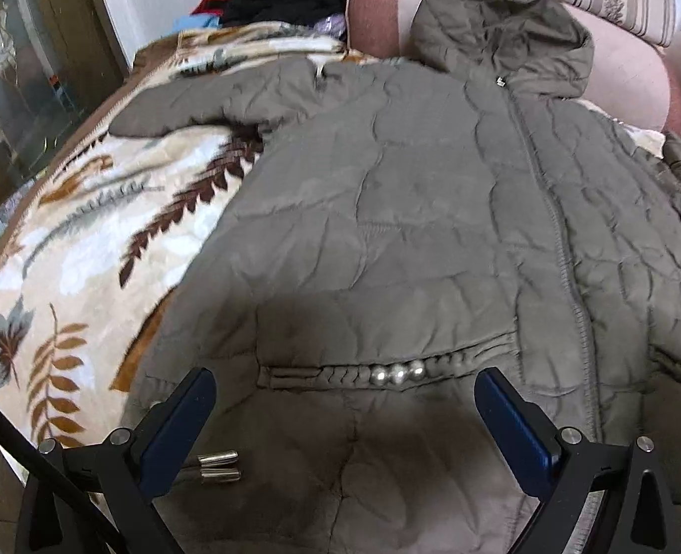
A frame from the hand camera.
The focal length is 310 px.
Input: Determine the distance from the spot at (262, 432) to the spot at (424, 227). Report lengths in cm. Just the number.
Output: 15.4
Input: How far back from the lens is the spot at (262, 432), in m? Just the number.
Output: 0.135
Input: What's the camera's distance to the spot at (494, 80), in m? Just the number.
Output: 0.327
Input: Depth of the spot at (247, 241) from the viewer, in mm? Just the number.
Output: 194
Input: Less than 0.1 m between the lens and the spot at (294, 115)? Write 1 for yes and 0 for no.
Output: 0
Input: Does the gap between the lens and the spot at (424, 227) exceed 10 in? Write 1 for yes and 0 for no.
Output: 0
